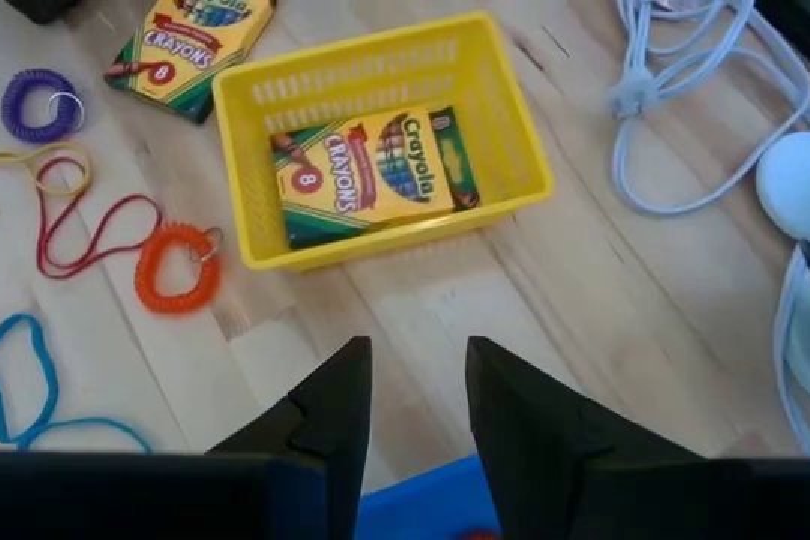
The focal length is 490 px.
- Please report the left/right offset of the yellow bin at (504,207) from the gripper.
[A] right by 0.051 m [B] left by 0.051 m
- [A] right by 0.051 m
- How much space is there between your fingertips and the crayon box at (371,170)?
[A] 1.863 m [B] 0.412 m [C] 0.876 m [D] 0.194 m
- [D] 0.194 m
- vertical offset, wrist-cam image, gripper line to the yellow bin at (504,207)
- up by 0.004 m
